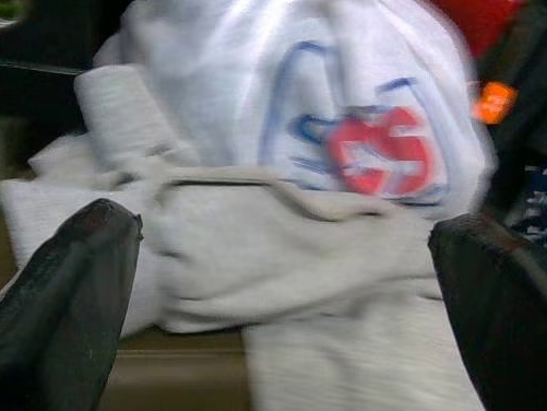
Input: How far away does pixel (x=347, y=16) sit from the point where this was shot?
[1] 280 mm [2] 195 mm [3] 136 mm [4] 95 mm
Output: [1] 280 mm
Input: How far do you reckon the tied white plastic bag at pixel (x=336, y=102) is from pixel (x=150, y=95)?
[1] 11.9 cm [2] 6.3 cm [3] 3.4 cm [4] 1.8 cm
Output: [1] 11.9 cm
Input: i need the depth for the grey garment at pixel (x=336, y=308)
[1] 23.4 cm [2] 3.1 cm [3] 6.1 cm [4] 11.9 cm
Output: [1] 23.4 cm
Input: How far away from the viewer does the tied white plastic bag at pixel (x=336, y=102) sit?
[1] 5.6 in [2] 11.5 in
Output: [2] 11.5 in
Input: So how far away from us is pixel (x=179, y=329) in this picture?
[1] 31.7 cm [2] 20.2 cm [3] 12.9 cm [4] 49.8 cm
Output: [2] 20.2 cm
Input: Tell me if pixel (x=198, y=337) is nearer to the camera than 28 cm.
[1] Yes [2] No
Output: [1] Yes
